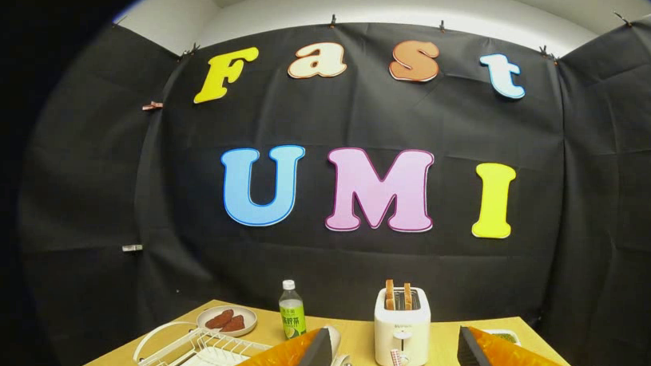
How far from the camera would you say pixel (x=232, y=352) is? Measure in cm. Tell me briefly.
Answer:
Pixel (x=232, y=352) sits 49.5 cm from the camera.
Looking at this photo, what's the depth of pixel (x=371, y=289)? Measure in cm. Tell me briefly.
Answer:
In camera coordinates, pixel (x=371, y=289) has a depth of 76.8 cm.
How far is it from pixel (x=222, y=137) over to pixel (x=319, y=257)? Measure in cm. Tell me briefly.
Answer:
The estimated distance from pixel (x=319, y=257) to pixel (x=222, y=137) is 62.9 cm.
the depth at pixel (x=518, y=79)? Measure in cm. Tell me briefly.
Answer:
Pixel (x=518, y=79) is at a depth of 79.5 cm.
What's the camera depth reading for pixel (x=411, y=170)? Measure in cm. Tell me briefly.
Answer:
Pixel (x=411, y=170) appears at a camera distance of 80.3 cm.
I'd like the distance from the camera to pixel (x=319, y=257). Measure in cm. Answer in a sentence.
Answer:
Relative to the camera, pixel (x=319, y=257) sits at a depth of 81.4 cm.
Estimate the distance between the camera and pixel (x=286, y=226). Measure in cm. Answer in a sentence.
Answer:
Relative to the camera, pixel (x=286, y=226) sits at a depth of 85.0 cm.
